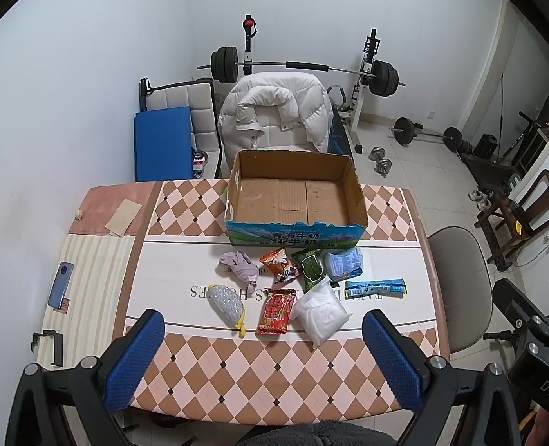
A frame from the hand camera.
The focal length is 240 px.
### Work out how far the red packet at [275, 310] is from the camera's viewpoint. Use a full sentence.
Seen from the camera, the red packet at [275, 310] lies at a depth of 519 mm.

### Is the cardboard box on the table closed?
No, its top is open.

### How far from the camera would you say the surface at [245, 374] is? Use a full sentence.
Measured from the camera, the surface at [245, 374] is 475 mm away.

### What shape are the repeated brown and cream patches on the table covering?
Diamonds

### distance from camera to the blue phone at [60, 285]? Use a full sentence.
From the lens, the blue phone at [60, 285] is about 531 mm away.

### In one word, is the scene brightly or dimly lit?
Brightly

